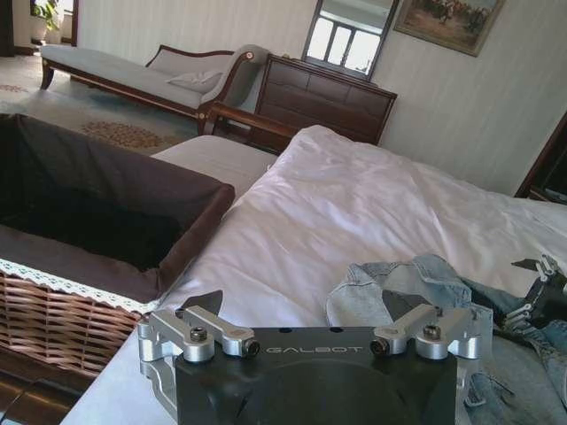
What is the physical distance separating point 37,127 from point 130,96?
2532 millimetres

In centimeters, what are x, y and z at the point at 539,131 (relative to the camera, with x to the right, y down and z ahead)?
(230.1, -77.8, 312.9)

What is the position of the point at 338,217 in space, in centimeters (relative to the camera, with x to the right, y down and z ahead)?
(11.3, 0.0, 73.4)

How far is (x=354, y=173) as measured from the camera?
1.125m

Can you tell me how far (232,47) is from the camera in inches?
125.64

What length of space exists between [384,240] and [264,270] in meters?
0.346

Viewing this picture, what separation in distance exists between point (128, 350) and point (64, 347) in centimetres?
16.1

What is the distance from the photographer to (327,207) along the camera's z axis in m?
0.748

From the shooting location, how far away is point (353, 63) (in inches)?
122.53

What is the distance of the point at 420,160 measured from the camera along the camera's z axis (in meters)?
3.369

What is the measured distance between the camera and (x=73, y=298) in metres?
0.366

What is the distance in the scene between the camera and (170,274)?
14.47 inches

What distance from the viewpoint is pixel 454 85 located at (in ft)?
10.096

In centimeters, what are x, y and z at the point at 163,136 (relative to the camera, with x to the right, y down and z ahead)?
(-94.6, -63.0, 272.0)

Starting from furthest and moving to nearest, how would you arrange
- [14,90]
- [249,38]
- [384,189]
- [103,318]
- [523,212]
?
[249,38] > [14,90] > [523,212] > [384,189] > [103,318]

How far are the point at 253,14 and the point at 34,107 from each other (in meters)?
1.908

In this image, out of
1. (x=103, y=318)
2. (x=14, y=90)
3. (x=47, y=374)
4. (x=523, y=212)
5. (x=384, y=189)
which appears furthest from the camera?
(x=14, y=90)

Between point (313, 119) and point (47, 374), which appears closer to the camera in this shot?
point (47, 374)

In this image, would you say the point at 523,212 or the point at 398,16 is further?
the point at 398,16

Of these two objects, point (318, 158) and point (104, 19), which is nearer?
point (318, 158)

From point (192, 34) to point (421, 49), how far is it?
6.711 feet

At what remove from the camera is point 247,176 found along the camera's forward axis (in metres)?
1.294

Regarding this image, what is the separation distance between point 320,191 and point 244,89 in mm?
2476
